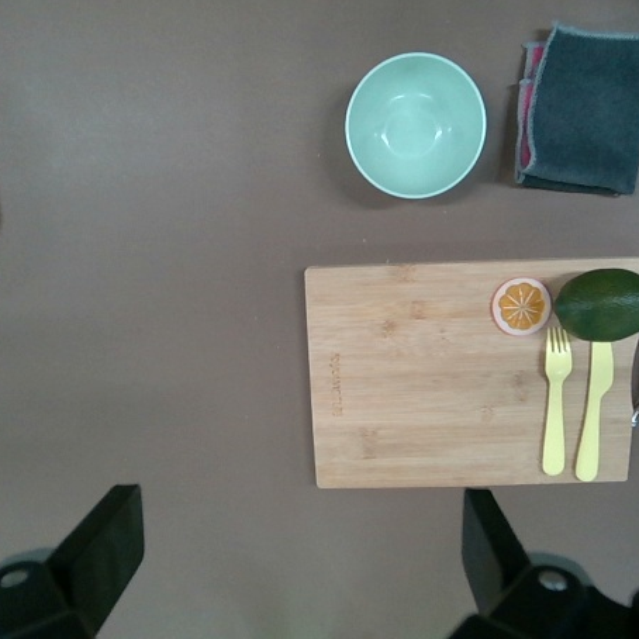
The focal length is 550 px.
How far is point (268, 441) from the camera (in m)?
0.59
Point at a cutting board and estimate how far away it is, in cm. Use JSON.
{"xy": [429, 399], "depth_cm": 56.3}
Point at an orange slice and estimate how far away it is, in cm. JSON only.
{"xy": [520, 304], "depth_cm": 53.4}
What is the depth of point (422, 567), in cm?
61.5
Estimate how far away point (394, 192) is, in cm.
48.9
